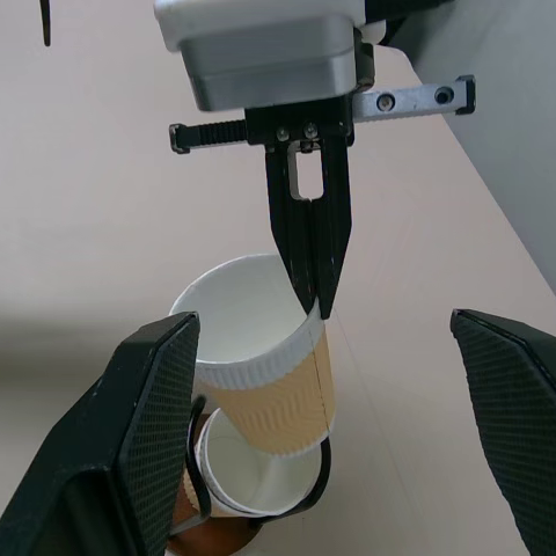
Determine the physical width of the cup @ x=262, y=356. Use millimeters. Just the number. 57
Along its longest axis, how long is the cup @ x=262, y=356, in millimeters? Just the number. 109
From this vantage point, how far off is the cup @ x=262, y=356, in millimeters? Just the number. 183
